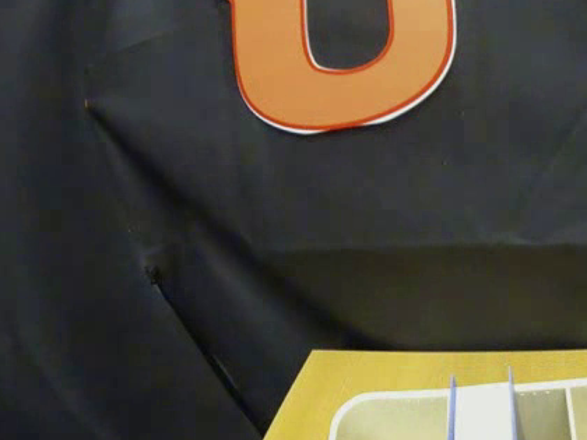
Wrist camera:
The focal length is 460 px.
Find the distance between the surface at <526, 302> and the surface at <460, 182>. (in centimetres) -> approximately 17.9 cm
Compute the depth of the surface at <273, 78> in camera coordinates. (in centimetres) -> approximately 49.2 cm
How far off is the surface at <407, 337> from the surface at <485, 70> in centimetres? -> approximately 39.8 cm
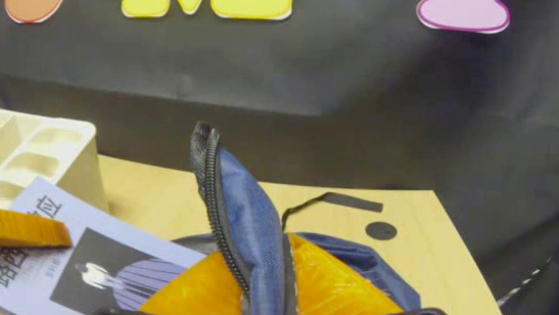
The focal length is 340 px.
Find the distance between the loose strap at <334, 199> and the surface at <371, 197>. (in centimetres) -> approximately 7.7 cm
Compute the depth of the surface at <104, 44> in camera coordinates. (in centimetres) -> approximately 59.5 cm
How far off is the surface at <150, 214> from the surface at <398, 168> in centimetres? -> approximately 45.9 cm
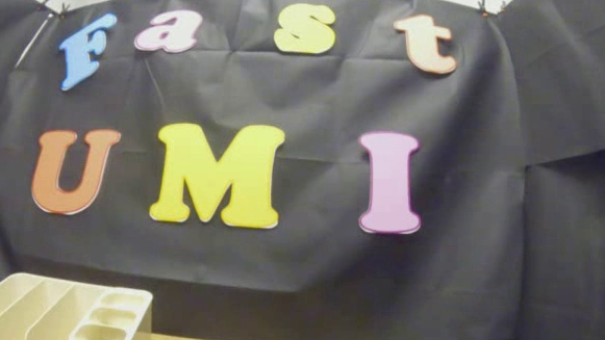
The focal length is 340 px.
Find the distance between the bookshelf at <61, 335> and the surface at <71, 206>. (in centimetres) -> approximately 52.4 cm
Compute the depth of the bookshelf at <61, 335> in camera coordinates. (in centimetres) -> approximately 44.0 cm
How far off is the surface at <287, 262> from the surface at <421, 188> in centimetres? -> approximately 40.6 cm
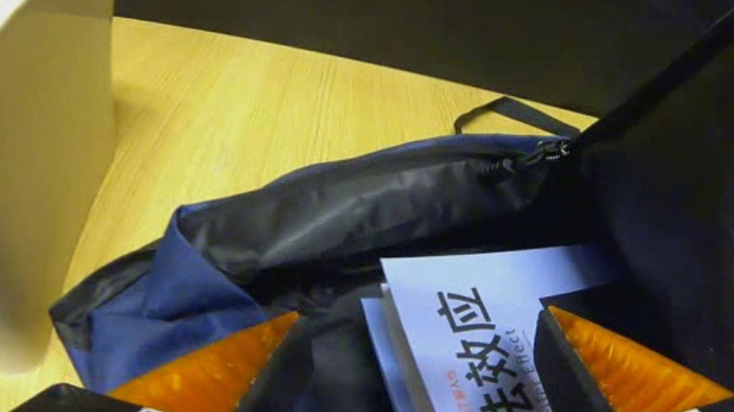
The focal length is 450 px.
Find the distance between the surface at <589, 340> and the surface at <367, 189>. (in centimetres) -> approximately 11.6 cm
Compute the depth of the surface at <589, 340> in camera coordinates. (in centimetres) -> approximately 12.1 cm
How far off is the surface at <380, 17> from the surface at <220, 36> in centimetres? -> approximately 17.8 cm
